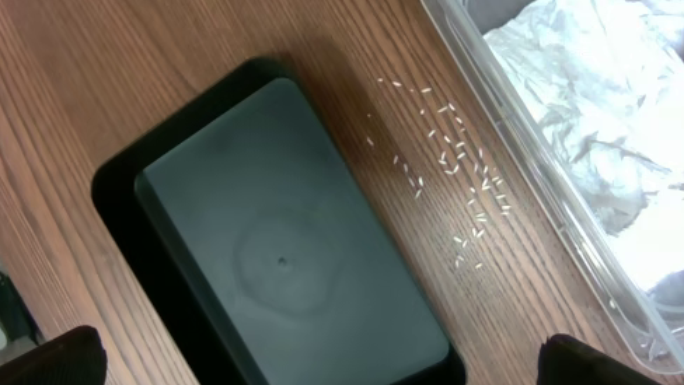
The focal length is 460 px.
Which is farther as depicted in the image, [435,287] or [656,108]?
[435,287]

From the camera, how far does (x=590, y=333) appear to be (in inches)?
12.86

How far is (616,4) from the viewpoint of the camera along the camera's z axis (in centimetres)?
27.3

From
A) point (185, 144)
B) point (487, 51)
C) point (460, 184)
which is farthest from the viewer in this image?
point (185, 144)

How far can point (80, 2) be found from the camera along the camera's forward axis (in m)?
0.37

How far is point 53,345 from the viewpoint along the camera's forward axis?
0.08m

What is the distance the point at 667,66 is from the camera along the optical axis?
0.826ft

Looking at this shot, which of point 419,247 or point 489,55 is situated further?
point 419,247

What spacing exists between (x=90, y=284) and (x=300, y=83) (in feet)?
0.87

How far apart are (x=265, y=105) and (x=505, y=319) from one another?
0.24 m

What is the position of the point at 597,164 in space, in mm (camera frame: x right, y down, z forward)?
(129, -14, 234)

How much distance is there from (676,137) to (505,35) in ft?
0.37

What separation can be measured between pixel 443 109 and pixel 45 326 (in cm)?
40.9

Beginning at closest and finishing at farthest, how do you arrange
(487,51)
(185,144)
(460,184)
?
(487,51), (460,184), (185,144)

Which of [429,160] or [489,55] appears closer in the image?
[489,55]

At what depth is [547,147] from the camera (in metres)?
0.24

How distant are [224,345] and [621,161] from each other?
12.38 inches

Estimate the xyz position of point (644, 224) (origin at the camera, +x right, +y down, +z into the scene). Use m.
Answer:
(0.137, 0.015, 0.211)

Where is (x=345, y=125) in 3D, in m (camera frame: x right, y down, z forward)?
(0.002, -0.050, 0.340)

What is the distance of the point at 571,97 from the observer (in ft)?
0.83

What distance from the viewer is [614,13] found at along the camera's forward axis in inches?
10.69

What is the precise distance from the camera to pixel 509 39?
288 mm

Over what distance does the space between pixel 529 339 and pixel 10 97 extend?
0.48 metres
